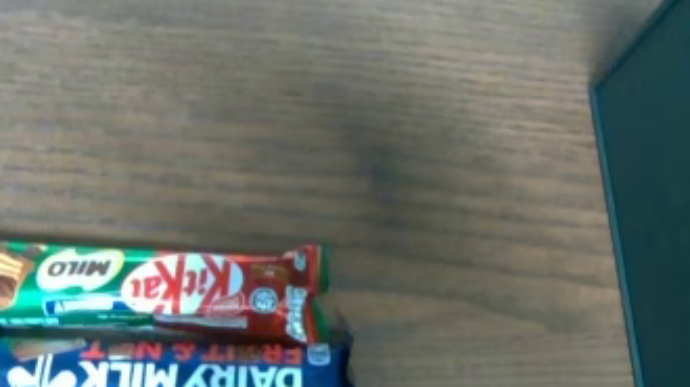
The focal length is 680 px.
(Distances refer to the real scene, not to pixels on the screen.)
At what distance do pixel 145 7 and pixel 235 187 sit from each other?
0.314 ft

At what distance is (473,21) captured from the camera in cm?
33.3

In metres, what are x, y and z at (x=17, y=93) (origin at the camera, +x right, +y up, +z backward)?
(-0.132, 0.040, -0.282)

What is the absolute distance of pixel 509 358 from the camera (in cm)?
26.6

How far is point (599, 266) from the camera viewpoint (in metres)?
0.289

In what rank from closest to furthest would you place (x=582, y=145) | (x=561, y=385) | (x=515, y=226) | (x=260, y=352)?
(x=260, y=352) < (x=561, y=385) < (x=515, y=226) < (x=582, y=145)

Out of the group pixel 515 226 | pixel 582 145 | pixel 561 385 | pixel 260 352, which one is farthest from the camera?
pixel 582 145

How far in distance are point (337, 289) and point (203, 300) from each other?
0.181 feet

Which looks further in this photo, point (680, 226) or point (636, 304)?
point (636, 304)

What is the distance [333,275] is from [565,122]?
135 millimetres

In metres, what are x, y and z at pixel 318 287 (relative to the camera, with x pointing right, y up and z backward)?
(-0.009, -0.035, -0.253)

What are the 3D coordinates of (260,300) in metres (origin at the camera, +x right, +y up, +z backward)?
(-0.029, -0.038, -0.240)

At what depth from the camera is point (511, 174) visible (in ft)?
0.987

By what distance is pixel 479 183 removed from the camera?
0.296 meters

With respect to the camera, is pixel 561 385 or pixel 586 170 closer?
pixel 561 385

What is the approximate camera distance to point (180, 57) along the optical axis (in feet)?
0.984

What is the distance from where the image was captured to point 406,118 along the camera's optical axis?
305mm

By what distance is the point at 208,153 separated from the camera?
0.284 m

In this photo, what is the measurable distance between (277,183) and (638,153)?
0.152 m

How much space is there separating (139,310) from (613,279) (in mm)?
194

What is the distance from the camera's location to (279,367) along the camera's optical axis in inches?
9.30

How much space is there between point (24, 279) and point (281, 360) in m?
0.091

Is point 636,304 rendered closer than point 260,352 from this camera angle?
No
